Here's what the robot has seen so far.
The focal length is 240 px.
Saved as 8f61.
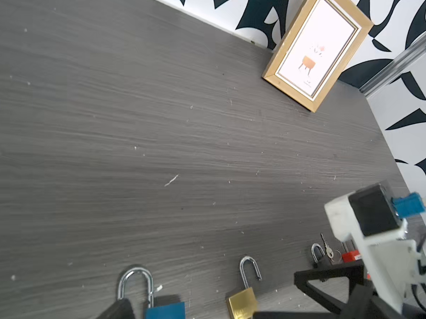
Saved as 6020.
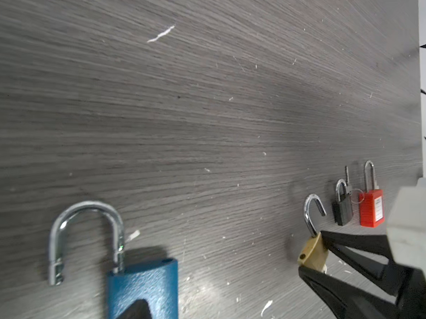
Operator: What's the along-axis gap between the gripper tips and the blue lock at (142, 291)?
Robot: 28 millimetres
